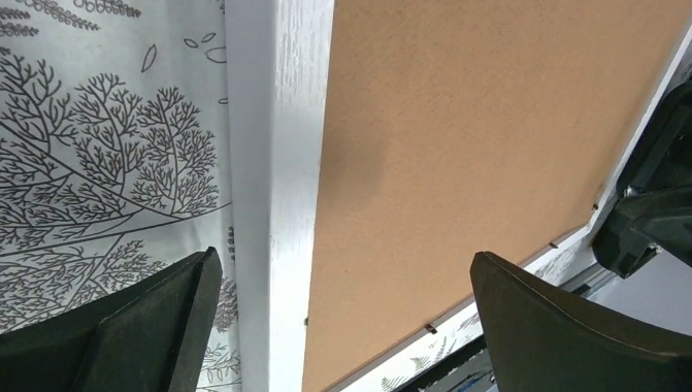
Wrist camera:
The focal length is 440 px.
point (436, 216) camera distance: 21.9 cm.
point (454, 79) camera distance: 17.2 cm.
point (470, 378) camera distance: 49.4 cm.
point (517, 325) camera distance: 10.9 cm.
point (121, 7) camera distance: 10.5 cm.
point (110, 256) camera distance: 13.6 cm.
